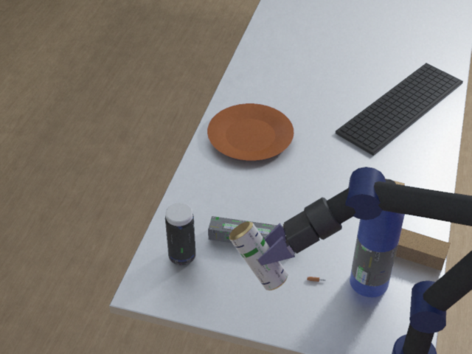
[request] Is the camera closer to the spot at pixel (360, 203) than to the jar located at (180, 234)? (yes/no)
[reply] yes
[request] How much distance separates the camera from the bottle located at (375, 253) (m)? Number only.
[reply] 1.60
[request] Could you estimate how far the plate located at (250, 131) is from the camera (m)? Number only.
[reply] 2.10
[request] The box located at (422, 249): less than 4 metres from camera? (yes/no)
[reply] yes
